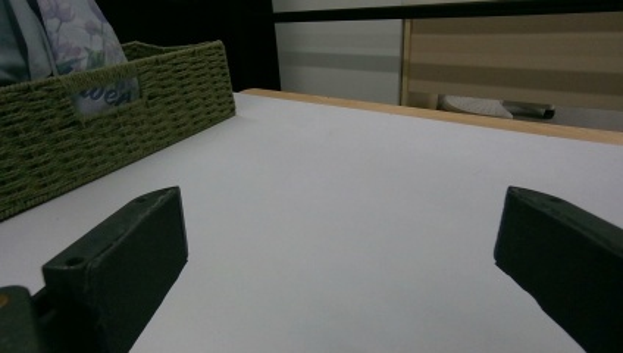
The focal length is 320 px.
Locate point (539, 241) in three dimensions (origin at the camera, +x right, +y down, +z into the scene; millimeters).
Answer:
(59, 16, 81)

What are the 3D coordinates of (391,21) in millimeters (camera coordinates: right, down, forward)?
(375, -718, 1461)

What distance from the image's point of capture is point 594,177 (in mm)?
296

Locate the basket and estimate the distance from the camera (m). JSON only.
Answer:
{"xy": [88, 125], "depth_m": 0.362}

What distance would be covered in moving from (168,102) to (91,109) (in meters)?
0.094

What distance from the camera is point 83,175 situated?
1.204 feet

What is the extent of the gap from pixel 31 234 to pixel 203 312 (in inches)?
8.44

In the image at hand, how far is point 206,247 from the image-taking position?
0.851 ft

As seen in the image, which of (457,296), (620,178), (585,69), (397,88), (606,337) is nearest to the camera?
(606,337)

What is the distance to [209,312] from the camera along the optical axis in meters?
0.206

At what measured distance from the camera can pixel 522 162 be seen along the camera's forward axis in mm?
329

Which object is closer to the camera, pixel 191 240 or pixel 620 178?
pixel 191 240

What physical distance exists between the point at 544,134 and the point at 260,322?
408 millimetres

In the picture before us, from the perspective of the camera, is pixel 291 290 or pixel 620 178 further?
pixel 620 178

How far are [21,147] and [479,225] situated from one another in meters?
0.436

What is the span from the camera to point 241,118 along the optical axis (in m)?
0.524

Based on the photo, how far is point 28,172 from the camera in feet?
1.072

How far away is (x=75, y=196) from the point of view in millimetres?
350
